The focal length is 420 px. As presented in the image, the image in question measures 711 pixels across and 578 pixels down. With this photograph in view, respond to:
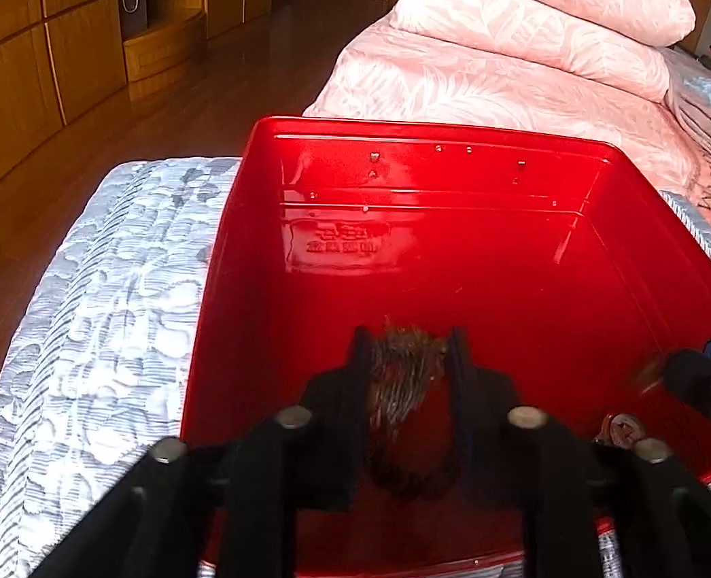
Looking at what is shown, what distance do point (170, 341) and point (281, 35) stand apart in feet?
8.111

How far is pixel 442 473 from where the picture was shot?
0.167 metres

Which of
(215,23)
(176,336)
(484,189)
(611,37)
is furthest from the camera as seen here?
(215,23)

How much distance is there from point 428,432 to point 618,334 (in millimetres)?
141

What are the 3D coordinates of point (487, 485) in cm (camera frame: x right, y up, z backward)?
(2.3, -3.7, -6.9)

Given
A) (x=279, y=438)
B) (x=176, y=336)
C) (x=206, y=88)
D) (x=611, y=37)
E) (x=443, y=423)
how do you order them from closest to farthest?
(x=279, y=438) → (x=443, y=423) → (x=176, y=336) → (x=611, y=37) → (x=206, y=88)

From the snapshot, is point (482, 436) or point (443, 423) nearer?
point (482, 436)

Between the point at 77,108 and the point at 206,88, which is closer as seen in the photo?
the point at 77,108

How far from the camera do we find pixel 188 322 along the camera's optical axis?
0.216 m

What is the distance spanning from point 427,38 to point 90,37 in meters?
1.278

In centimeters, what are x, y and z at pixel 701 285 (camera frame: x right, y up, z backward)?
(19.1, -0.5, -17.4)

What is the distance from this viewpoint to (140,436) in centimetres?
17.1

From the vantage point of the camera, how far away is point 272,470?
69mm

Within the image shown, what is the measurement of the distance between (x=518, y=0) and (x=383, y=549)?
34.91 inches

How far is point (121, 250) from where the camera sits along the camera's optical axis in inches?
9.62

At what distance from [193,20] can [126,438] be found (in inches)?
81.23

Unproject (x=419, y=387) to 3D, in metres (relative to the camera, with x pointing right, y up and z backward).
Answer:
(0.029, -0.047, -0.191)

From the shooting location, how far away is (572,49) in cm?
66.0

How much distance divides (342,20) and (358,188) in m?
2.822

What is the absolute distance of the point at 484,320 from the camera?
22.9cm

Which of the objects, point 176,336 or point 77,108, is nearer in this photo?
point 176,336

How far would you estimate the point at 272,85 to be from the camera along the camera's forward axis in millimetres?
1633

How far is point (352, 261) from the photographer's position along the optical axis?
10.06 inches
